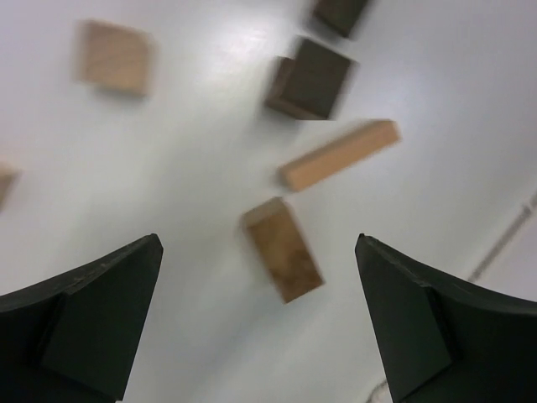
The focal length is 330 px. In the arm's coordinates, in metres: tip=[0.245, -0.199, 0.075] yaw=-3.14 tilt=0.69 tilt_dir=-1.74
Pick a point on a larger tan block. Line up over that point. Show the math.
Larger tan block: at (320, 164)
Spot straight below the gripper: (247, 212)
Offset right in the image ≈ 0.044 m
Offset up in the image ≈ 0.030 m
Image right, in the arm's axes = (cos(yaw), sin(yaw)) = (cos(-3.14), sin(-3.14)) = (-1.000, -0.002)
Image up, in the arm's axes = (-sin(yaw), cos(yaw)) = (0.002, -1.000)
Move = offset right * image right + offset up * image up = 0.044 * (-1.000, -0.002) + 0.030 * (0.002, -1.000) = (-0.044, -0.030) m
New position = tip + move = (0.245, -0.199) + (-0.044, -0.030) = (0.201, -0.229) m
Length of the move = sqrt((-0.044)^2 + (-0.030)^2) = 0.053 m
Already lined up (within 0.02 m)? 0.053 >= 0.02, so no
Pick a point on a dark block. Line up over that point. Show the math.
Dark block: at (308, 83)
Spot straight below the gripper: (247, 212)
Offset right in the image ≈ 0.026 m
Offset up in the image ≈ 0.071 m
Image right, in the arm's axes = (cos(yaw), sin(yaw)) = (cos(-3.14), sin(-3.14)) = (-1.000, -0.002)
Image up, in the arm's axes = (-sin(yaw), cos(yaw)) = (0.002, -1.000)
Move = offset right * image right + offset up * image up = 0.026 * (-1.000, -0.002) + 0.071 * (0.002, -1.000) = (-0.026, -0.071) m
New position = tip + move = (0.245, -0.199) + (-0.026, -0.071) = (0.219, -0.270) m
Length of the move = sqrt((-0.026)^2 + (-0.071)^2) = 0.076 m
Already lined up (within 0.02 m)? 0.076 >= 0.02, so no
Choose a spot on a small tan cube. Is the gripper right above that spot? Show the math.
Small tan cube: at (116, 52)
Spot straight below the gripper: (247, 212)
Offset right in the image ≈ -0.066 m
Offset up in the image ≈ 0.089 m
Image right, in the arm's axes = (cos(yaw), sin(yaw)) = (cos(-3.14), sin(-3.14)) = (-1.000, -0.002)
Image up, in the arm's axes = (-sin(yaw), cos(yaw)) = (0.002, -1.000)
Move = offset right * image right + offset up * image up = -0.066 * (-1.000, -0.002) + 0.089 * (0.002, -1.000) = (0.066, -0.089) m
New position = tip + move = (0.245, -0.199) + (0.066, -0.089) = (0.311, -0.288) m
Length of the move = sqrt(0.066^2 + (-0.089)^2) = 0.111 m
Lined up (within 0.02 m)? 0.111 >= 0.02, so no
